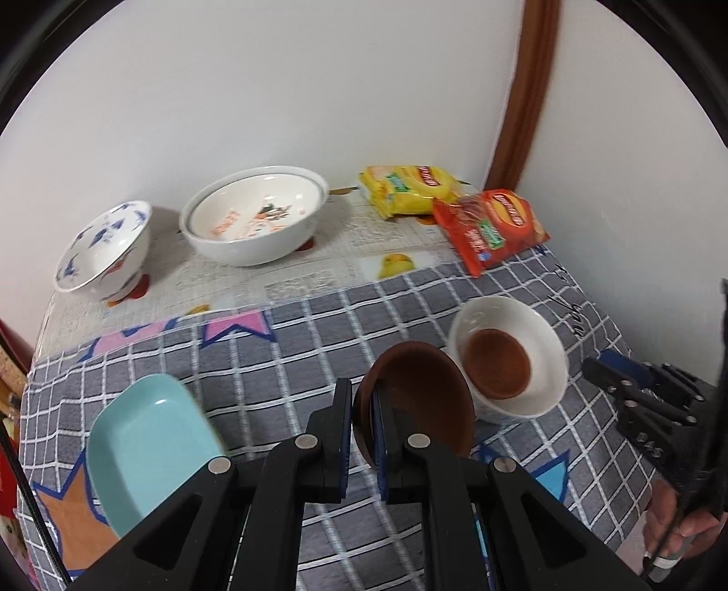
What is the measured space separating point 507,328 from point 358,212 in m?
0.279

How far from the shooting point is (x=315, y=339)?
0.892 ft

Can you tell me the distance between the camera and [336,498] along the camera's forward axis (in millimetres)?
65

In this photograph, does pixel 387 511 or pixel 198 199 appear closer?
pixel 387 511

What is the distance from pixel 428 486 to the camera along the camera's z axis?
0.201 feet

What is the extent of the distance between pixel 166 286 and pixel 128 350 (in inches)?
4.29

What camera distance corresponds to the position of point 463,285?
1.062 feet

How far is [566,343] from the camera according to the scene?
0.883ft

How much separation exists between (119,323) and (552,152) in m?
0.803

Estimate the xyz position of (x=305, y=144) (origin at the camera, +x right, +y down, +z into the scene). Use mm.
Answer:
(-86, -274, 380)

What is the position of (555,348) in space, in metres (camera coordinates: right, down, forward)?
(0.188, 0.031, 0.220)

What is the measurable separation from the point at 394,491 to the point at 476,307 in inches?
8.28

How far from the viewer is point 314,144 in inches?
15.20

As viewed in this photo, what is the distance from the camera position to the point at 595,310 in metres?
0.306

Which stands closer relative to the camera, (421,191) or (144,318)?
(144,318)

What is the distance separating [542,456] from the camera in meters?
0.204

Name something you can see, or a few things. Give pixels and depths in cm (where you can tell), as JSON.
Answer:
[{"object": "blue-patterned bowl", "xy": [105, 245]}, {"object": "large white bowl", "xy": [255, 213], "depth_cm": 38.0}, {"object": "small brown dish", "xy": [419, 400], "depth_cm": 14.0}, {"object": "pale blue rectangular dish", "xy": [144, 436], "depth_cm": 18.2}]
